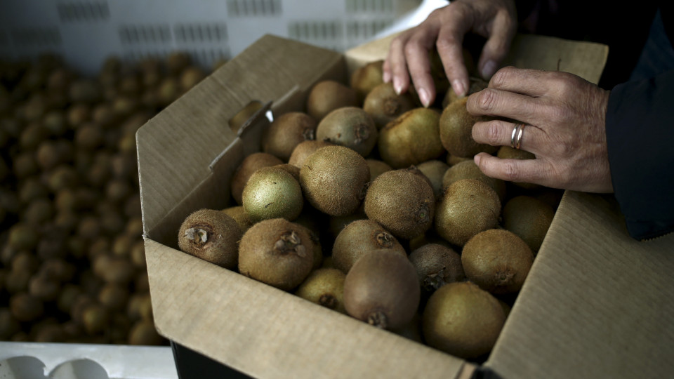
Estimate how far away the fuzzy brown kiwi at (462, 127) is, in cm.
48.5
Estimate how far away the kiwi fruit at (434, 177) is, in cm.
50.8
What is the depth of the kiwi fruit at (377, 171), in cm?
50.7
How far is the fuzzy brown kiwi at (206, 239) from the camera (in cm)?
41.6
